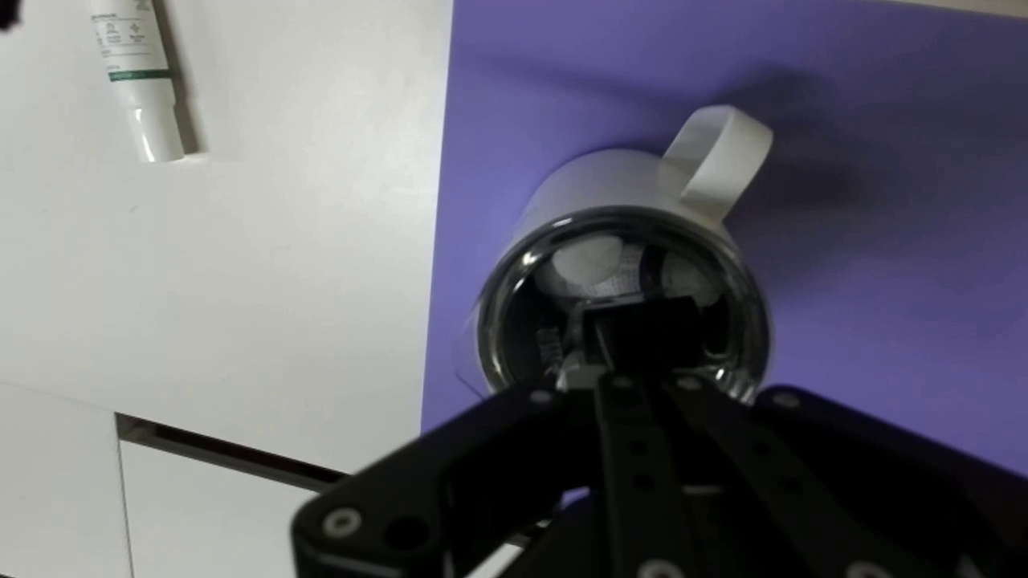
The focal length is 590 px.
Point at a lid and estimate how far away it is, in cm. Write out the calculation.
Location: (151, 121)
Edges: (149, 108), (162, 161)
Apparent size = √((162 - 149)² + (161 - 108)²) = 55 px
Real size ≈ 2.3 cm
Depth = focal length × real size / apparent size = 590 × 2.3 / 55 = 24.7 cm
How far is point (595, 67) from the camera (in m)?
0.234
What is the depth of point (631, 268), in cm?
17.4
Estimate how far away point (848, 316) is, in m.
0.259
